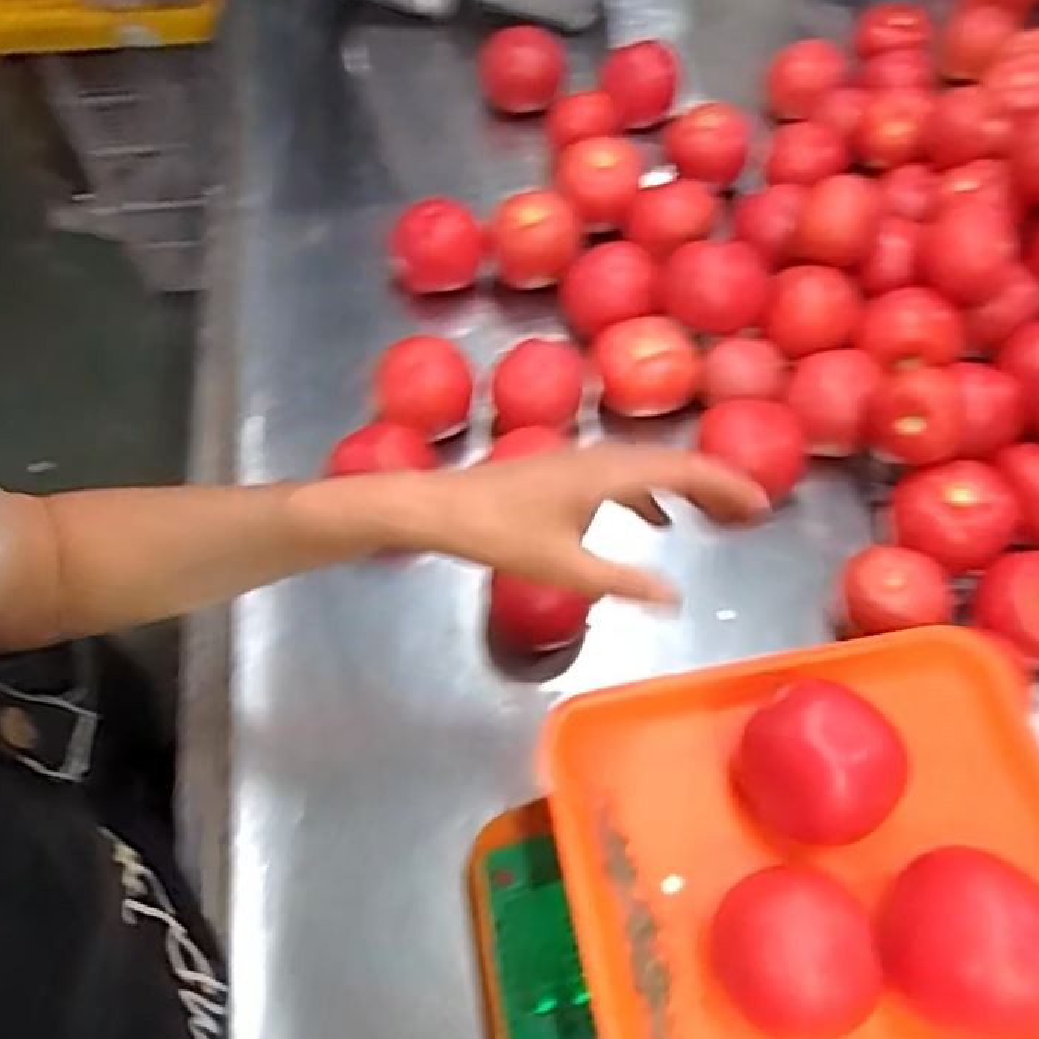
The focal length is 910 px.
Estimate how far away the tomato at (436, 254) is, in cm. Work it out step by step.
Edges: (436, 197), (436, 298)
True size ≈ 8.1 cm
Size in pixels = 298 - 197 = 101 px
Distance = focal length × true size / size in pixels = 910 × 8.1 / 101 = 73.0 cm
